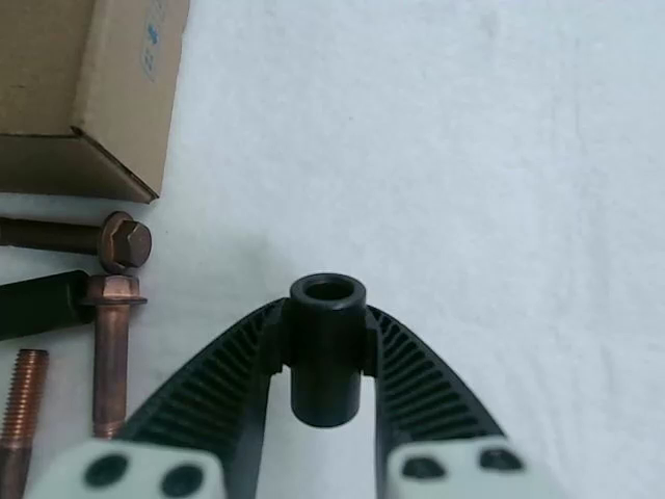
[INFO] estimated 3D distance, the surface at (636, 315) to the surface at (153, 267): 7 in.
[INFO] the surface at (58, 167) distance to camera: 5 in.
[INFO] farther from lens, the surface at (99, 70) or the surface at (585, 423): The surface at (585, 423).
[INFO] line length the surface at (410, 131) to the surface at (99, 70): 4 in.
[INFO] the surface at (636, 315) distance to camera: 6 in.
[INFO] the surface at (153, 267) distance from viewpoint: 6 in.
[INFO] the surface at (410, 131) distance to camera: 7 in.
